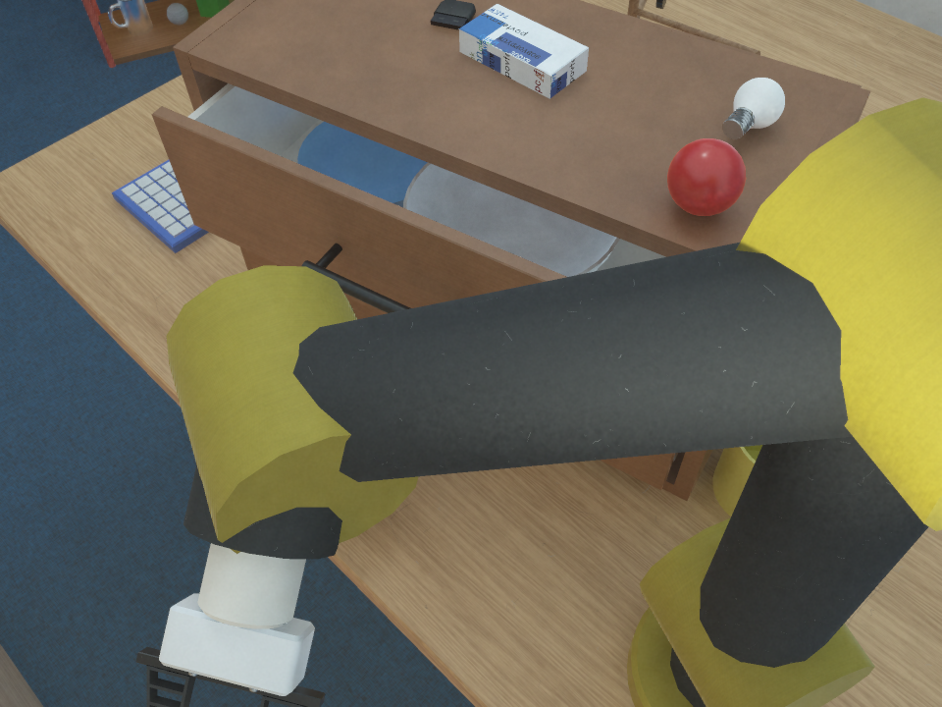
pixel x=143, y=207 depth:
40.4 in
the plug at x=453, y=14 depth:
28.8 in
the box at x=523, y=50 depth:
26.5 in
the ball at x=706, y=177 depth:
21.9 in
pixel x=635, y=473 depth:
31.3 in
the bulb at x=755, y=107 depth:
24.4 in
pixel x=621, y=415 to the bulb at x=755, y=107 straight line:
14.2 in
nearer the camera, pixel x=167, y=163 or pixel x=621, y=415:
pixel x=621, y=415
